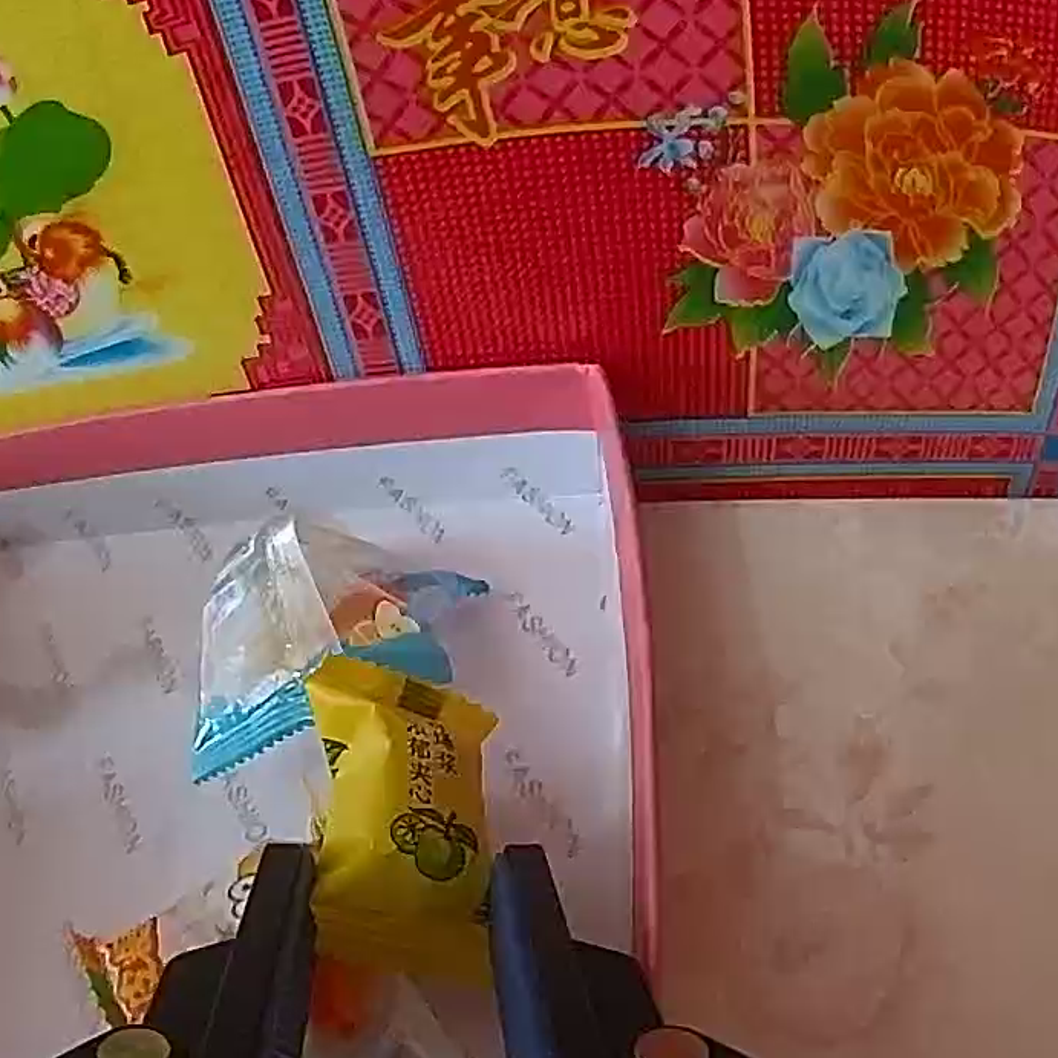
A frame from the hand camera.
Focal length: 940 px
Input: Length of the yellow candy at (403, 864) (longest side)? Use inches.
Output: About 1.5 in, I think.
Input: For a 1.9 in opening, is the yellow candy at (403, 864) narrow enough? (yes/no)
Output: Yes.
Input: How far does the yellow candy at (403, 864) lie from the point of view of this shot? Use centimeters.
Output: 11.3 cm from the camera.
